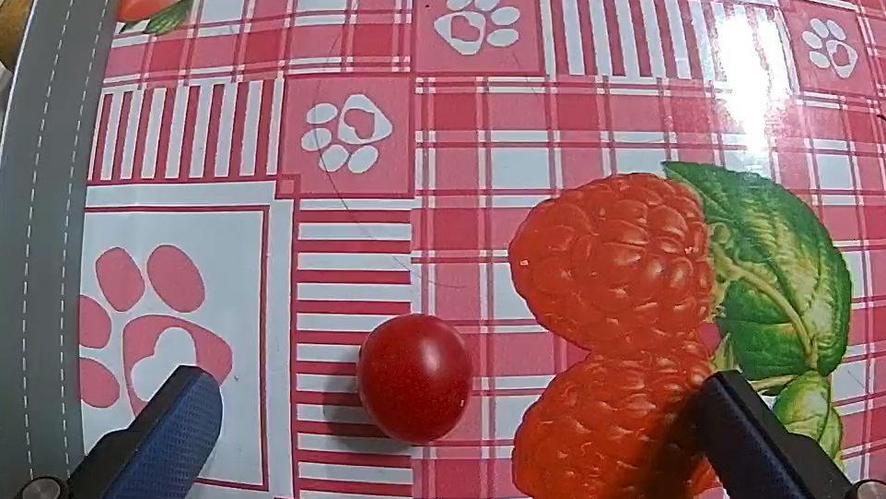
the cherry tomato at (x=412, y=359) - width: 0.8 inches
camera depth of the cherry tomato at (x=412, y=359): 3.8 inches
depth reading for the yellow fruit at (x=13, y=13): 4.0 inches
